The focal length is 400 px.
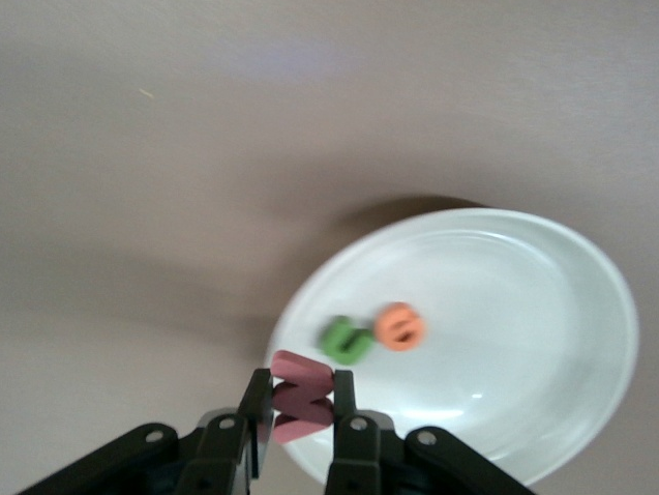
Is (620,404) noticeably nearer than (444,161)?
No

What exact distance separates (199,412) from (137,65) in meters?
0.195

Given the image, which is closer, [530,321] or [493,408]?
[530,321]

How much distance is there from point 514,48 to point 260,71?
0.378 feet

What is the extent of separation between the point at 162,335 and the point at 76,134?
0.112m

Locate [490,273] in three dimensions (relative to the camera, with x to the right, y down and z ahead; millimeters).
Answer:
(87, 14, 214)

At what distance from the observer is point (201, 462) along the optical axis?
9.6 centimetres

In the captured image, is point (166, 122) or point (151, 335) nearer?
point (166, 122)

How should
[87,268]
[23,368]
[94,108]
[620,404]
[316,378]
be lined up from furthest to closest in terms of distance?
[620,404], [23,368], [87,268], [94,108], [316,378]

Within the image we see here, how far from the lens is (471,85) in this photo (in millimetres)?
184

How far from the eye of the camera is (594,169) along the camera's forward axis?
0.201 metres

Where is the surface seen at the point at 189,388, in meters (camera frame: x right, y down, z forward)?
(-0.084, 0.085, 0.239)

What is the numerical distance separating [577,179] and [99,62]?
234mm

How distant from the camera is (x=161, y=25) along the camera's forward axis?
0.557ft

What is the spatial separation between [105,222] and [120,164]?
3.2cm

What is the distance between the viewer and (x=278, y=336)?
0.201m

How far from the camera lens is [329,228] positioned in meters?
0.206

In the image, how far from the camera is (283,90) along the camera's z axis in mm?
181

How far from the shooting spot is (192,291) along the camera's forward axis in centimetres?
21.6

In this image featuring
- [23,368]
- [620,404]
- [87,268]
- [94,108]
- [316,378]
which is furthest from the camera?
[620,404]

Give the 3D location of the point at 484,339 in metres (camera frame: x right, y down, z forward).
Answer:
(0.090, 0.053, 0.231)

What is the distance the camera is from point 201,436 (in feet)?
0.393

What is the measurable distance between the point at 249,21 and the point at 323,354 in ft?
0.553
